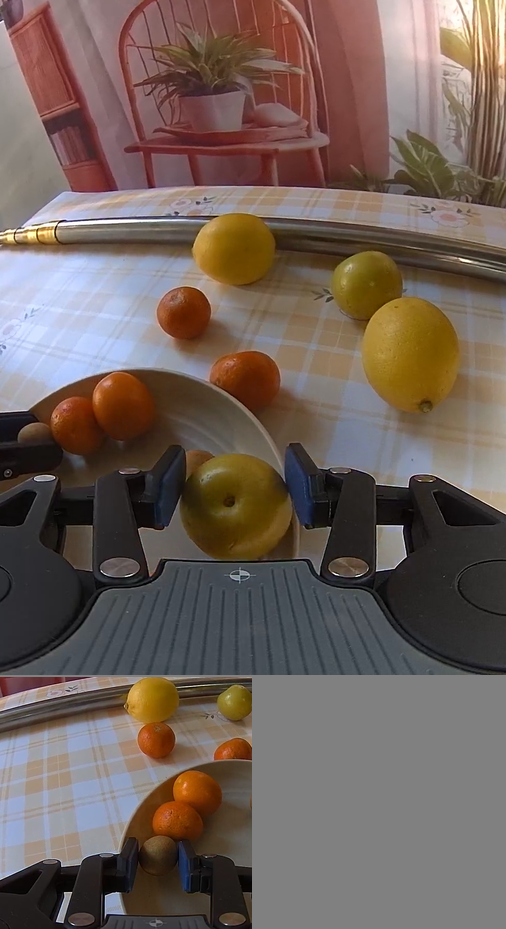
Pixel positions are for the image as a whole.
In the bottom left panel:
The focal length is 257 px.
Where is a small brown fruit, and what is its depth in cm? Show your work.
Position in the image: (158, 856)
Endpoints: (158, 835), (158, 876)
Size in the image = 876 - 835 = 41 px
Actual size ≈ 2.3 cm
Distance from the camera = focal length · actual size / size in the image = 257 · 2.3 / 41 = 14.4 cm
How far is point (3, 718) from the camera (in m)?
0.285
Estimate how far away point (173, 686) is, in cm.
29.1
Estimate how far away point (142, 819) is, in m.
0.181
